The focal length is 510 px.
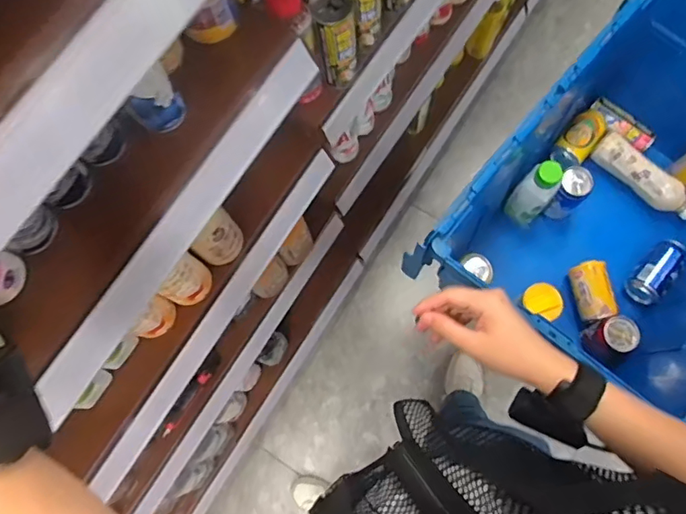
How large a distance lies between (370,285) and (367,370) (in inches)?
9.05

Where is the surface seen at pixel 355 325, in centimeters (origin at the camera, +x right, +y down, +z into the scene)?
(3.6, 18.9, 137.0)

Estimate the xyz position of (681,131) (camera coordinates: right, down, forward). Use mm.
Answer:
(635, -235, 932)

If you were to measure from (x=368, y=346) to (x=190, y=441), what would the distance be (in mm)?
546

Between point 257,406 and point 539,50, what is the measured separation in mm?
1282

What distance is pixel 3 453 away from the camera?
0.905 ft

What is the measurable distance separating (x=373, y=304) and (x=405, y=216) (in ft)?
0.897

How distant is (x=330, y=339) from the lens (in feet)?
4.450

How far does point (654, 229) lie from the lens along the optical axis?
3.079ft

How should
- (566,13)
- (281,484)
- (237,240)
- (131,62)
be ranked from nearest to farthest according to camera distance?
(131,62), (237,240), (281,484), (566,13)

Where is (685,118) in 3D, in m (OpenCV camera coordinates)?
(0.625, -0.251, 0.906)

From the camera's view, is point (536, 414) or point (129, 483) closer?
point (536, 414)

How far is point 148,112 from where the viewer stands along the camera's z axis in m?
0.480

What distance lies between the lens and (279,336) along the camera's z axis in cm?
111.9

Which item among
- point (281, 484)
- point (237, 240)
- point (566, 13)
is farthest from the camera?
point (566, 13)

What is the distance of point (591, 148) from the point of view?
938mm

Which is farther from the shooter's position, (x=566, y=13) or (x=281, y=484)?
(x=566, y=13)

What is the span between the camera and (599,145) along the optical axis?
3.100ft

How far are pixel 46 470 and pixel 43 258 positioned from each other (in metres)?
0.251

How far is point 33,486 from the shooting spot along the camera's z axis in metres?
0.284

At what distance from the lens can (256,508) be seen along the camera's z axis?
126.1 centimetres

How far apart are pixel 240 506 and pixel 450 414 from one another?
1.907ft

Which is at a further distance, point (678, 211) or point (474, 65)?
point (474, 65)
